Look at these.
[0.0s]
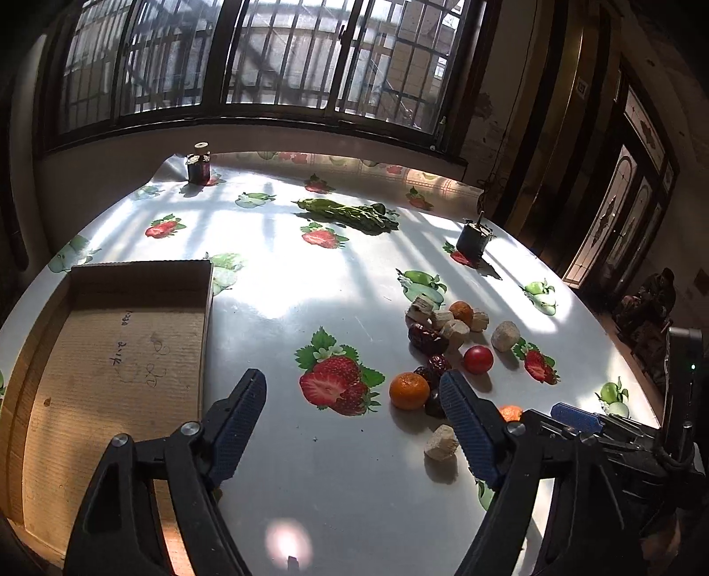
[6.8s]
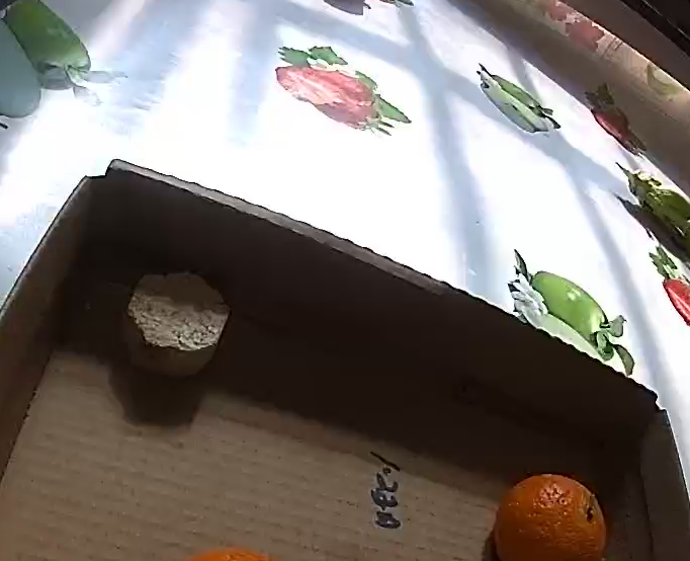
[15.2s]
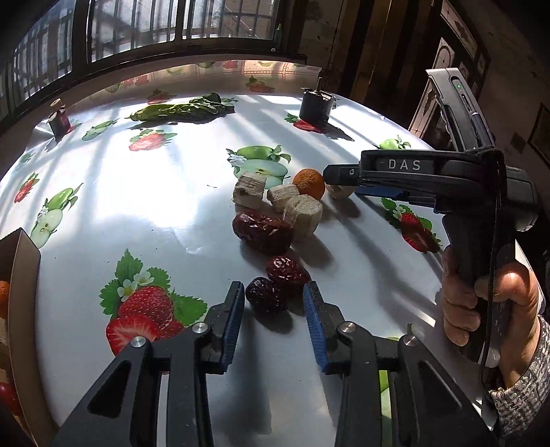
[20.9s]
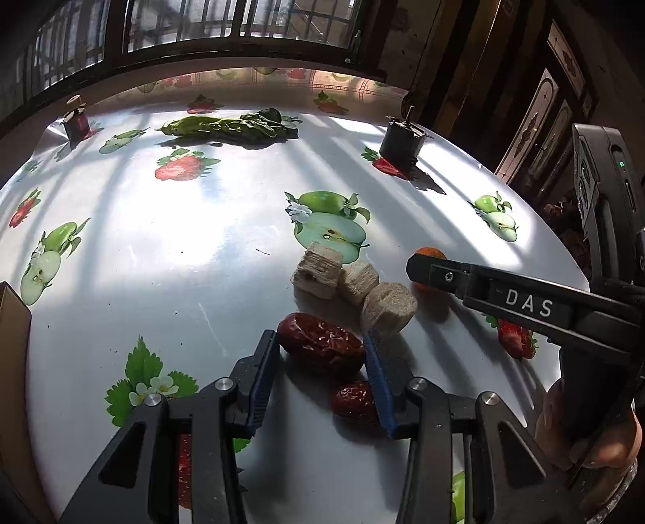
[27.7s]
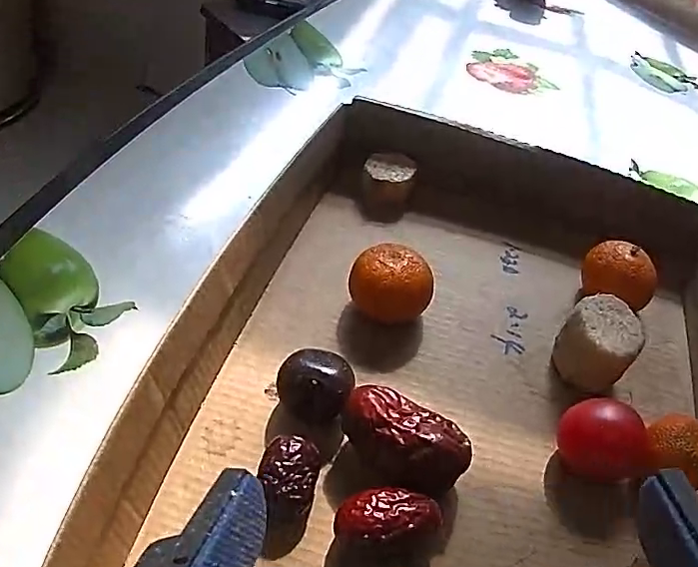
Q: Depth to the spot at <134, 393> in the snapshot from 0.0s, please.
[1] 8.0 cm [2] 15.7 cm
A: 2
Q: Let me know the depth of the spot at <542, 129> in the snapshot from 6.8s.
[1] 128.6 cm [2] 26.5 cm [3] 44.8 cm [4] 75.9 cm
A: 3
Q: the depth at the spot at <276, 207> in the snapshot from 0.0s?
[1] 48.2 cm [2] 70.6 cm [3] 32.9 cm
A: 1
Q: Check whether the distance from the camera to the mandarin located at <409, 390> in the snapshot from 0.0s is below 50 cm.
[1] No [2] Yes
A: 2
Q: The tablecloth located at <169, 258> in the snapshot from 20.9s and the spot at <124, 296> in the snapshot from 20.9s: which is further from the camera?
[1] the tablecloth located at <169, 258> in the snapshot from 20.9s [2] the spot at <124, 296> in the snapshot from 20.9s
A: 1
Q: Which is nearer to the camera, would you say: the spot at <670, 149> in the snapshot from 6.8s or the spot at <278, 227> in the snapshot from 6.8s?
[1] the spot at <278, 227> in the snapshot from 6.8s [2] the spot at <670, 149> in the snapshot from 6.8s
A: 1
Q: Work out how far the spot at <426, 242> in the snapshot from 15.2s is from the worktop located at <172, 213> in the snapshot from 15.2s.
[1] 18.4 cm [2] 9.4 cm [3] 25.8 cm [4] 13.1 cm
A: 3
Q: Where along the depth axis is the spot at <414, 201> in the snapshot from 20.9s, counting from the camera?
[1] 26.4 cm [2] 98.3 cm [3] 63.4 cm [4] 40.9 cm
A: 1
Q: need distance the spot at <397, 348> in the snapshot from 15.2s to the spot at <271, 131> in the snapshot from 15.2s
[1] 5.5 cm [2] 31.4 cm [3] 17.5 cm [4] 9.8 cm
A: 2
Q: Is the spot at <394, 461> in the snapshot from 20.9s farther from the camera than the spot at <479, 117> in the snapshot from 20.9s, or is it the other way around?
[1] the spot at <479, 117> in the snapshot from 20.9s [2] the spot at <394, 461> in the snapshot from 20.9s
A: 1
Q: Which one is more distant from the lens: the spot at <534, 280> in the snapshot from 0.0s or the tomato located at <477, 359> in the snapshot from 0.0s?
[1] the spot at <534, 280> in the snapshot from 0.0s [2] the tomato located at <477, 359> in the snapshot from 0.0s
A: 1
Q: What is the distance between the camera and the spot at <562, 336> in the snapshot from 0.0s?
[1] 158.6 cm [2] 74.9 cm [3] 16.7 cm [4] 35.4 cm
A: 4
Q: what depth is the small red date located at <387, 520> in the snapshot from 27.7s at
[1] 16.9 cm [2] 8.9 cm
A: 1
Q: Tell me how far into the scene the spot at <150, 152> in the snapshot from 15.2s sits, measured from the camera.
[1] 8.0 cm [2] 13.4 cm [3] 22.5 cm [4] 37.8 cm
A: 3
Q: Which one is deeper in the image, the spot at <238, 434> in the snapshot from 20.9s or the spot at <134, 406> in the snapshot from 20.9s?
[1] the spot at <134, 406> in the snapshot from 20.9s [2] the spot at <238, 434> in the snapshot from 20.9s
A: 1
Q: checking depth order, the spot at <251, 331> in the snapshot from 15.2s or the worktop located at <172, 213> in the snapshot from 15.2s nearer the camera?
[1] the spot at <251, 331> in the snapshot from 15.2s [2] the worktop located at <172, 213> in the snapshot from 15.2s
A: 1
